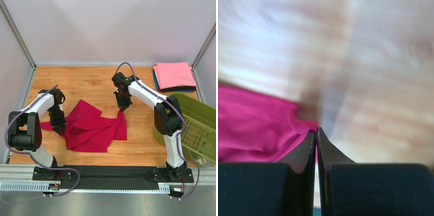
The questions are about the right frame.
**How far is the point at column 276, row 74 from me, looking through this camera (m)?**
0.172 m

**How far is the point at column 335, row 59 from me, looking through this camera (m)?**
0.161 m

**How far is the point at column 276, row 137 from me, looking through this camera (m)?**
0.206 m

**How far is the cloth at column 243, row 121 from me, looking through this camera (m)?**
0.197 m

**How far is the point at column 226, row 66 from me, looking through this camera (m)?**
0.168 m

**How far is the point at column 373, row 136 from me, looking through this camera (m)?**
0.225 m

